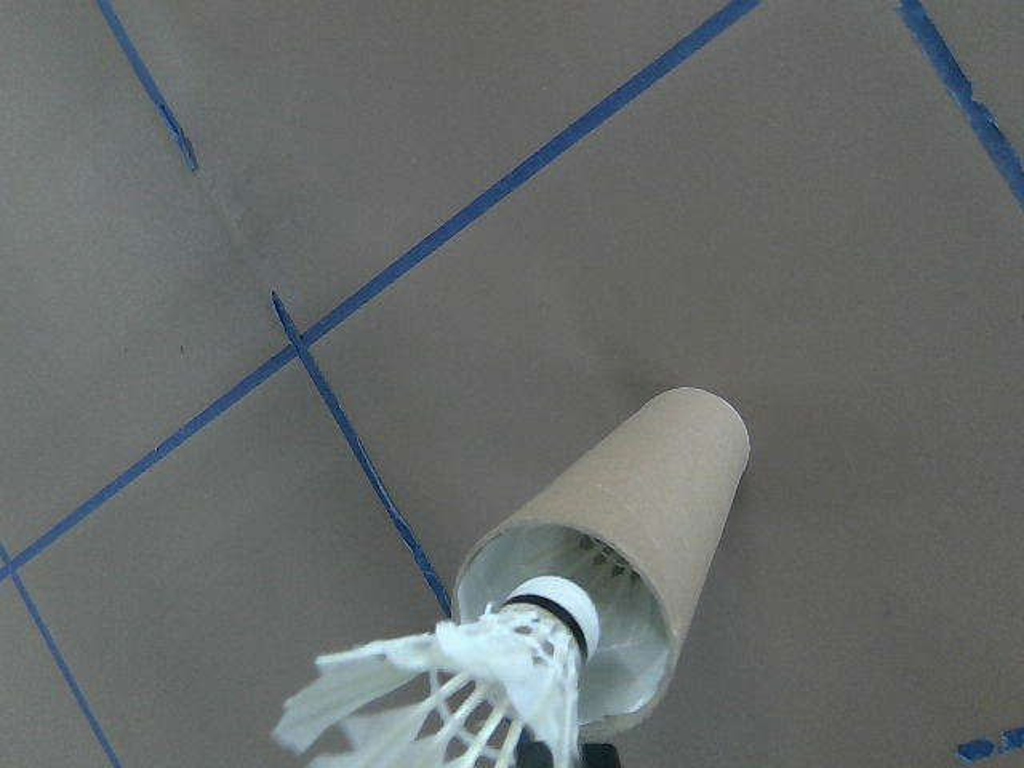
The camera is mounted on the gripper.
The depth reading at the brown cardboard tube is 226 mm.
